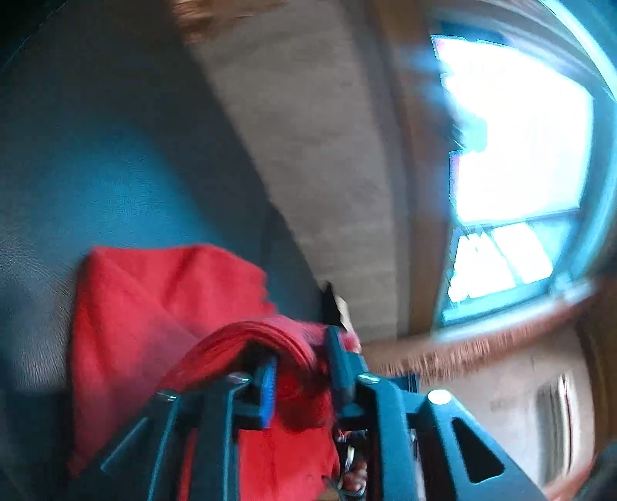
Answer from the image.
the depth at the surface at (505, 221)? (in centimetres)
68.3 cm from the camera.

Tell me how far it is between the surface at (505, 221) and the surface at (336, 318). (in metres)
About 0.775 m apart.

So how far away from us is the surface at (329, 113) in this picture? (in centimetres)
Estimated at 37.9 cm.

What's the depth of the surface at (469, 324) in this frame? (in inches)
The camera is 39.7 in from the surface at (469, 324).

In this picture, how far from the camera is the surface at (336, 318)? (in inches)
Close to 27.1 in.

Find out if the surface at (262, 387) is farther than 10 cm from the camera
Nope.

